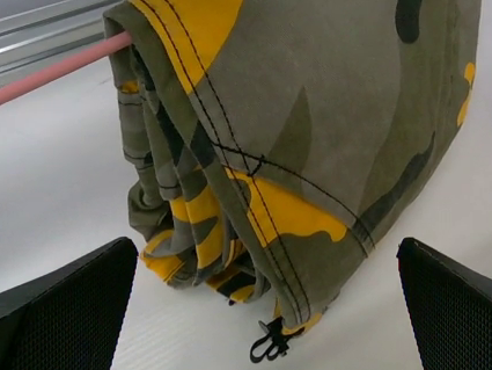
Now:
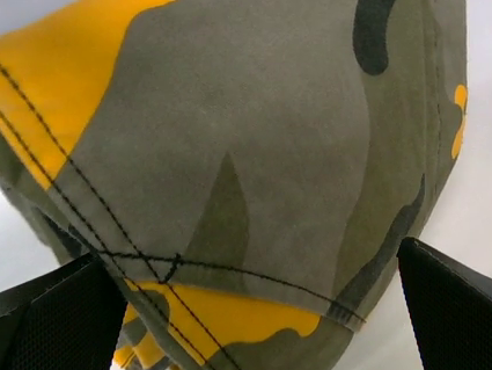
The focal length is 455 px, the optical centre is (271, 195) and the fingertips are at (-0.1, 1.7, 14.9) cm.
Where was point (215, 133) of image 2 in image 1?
[297, 70]
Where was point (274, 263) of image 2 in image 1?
[323, 177]
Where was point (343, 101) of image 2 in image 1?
[383, 60]
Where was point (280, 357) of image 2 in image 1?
[315, 254]
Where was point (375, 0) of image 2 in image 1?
out of view
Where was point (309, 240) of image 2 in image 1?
[348, 165]
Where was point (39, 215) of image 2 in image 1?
[158, 122]
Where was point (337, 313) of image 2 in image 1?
[358, 230]
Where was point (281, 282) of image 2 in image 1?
[325, 193]
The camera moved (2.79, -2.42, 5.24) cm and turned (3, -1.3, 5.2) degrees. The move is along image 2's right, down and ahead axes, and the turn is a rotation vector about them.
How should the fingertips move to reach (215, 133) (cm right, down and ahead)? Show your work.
Same point in image 1: (297, 70)
Lens distortion: small
Corrected for the turn = (297, 70) rotated by (-3, 1.3, -5.2) degrees = (297, 93)
Disparity in x = 297 - 215 = 82 px
Pixels from centre = 297 - 271 = 26 px
Depth = (focal length * move right - pixels from centre * move ahead) / disparity = (455 * 2.79 - 26 * 5.24) / 82 = (1269.45 - 136.24) / 82 = 1133.21 / 82 = 13.8 cm
Right of the camera = (x - centre x) * depth / focal length = (215 - 271) * 13.8 / 455 = -1.7 cm
Down from the camera = (y - centre y) * depth / focal length = (133 - 195) * 13.8 / 455 = -1.9 cm
Offset = (right, down, depth) - fingertips = (-1.7, -1.9, 13.8) - (-0.1, 1.7, 14.9) = (-1.6, -3.6, -1.1) cm
Would the fingertips close on that exact spot? no
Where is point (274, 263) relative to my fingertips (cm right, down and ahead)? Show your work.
Same point in image 1: (323, 177)
Lens distortion: small
Corrected for the turn = (323, 177) rotated by (-3, 1.3, -5.2) degrees = (333, 196)
Disparity in y = 196 - 263 = -67 px
Pixels from centre = 196 - 195 = 1 px
Depth = (focal length * move down - pixels from centre * move ahead) / disparity = (455 * (-2.42) - 1 * 5.24) / (-67) = (-1101.1 - 5.24) / (-67) = -1106.34 / (-67) = 16.5 cm
Right of the camera = (x - centre x) * depth / focal length = (274 - 271) * 16.5 / 455 = 0.1 cm
Down from the camera = (y - centre y) * depth / focal length = (263 - 195) * 16.5 / 455 = 2.5 cm
Offset = (right, down, depth) - fingertips = (0.1, 2.5, 16.5) - (-0.1, 1.7, 14.9) = (0.2, 0.8, 1.6) cm
Would the fingertips close on that exact spot? maybe
